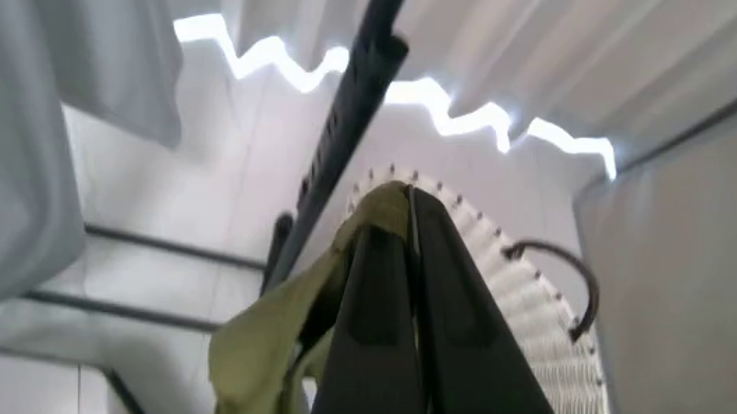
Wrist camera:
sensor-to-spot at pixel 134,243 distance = 88.9cm.
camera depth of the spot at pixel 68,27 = 49.2cm.
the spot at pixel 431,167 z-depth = 119.9cm.
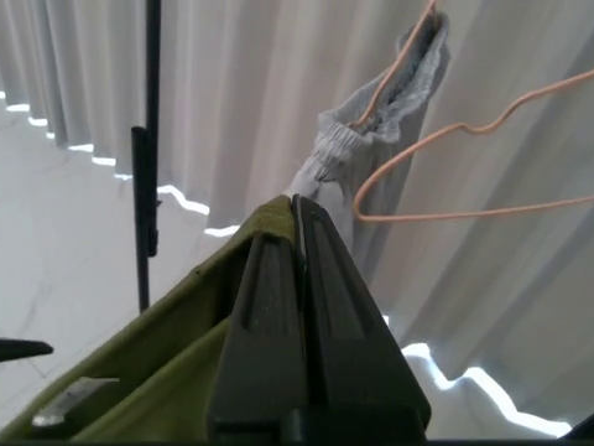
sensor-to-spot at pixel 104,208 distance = 153.2cm.
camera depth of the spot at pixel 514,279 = 108.3cm.
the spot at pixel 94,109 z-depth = 163.8cm.
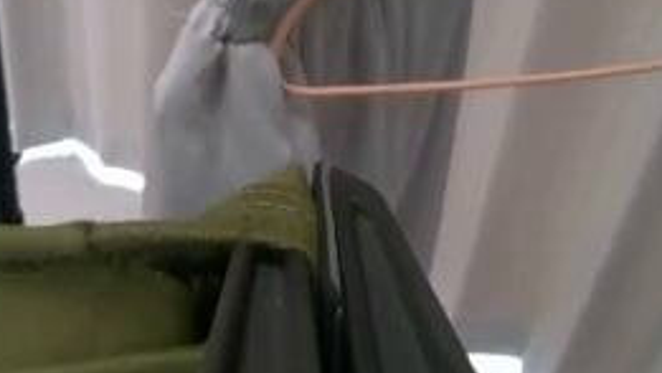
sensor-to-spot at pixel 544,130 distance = 117.0cm.
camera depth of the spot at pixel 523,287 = 132.0cm.
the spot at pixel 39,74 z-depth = 166.9cm.
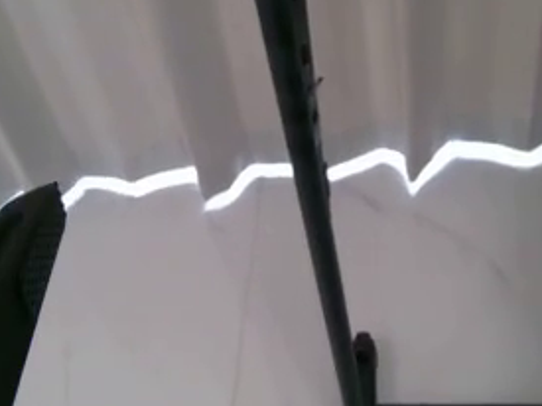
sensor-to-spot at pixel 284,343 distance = 103.2cm.
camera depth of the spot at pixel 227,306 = 110.5cm.
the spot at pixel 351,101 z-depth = 122.1cm.
